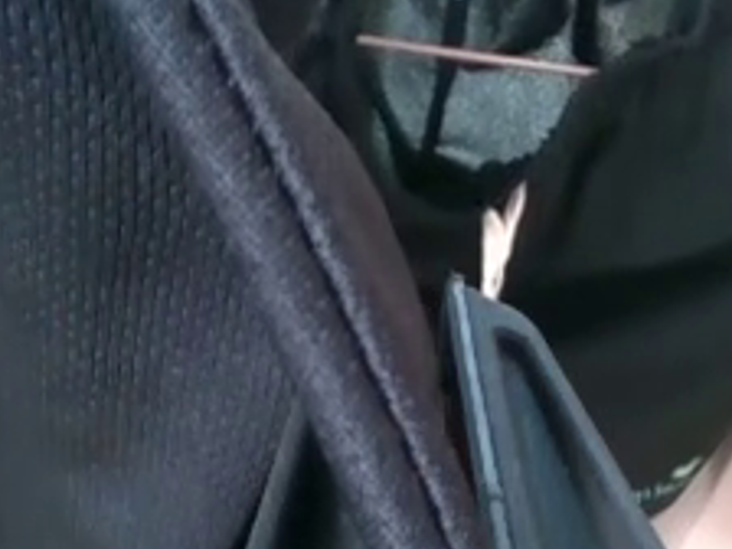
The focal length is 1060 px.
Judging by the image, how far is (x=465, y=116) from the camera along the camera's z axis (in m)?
0.54

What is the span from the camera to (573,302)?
1.893 ft

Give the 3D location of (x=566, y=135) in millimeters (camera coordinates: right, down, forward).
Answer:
(95, -66, 513)

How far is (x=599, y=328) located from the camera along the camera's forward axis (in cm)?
58.4

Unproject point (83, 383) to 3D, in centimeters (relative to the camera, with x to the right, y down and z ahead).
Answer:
(-3.3, 1.3, 12.4)

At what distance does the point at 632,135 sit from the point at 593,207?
0.04 metres

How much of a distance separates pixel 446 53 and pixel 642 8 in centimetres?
9.3

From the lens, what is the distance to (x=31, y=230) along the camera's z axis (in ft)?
0.38

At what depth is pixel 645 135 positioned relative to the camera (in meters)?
0.51

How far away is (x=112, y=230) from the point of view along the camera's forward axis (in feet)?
0.37

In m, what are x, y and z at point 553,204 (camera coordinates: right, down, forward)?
(0.091, -0.034, 0.525)

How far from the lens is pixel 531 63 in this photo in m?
0.52

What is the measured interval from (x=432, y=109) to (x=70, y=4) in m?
0.45

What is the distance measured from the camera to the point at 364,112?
532 millimetres

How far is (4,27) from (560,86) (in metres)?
0.45

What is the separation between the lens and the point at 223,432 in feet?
0.39
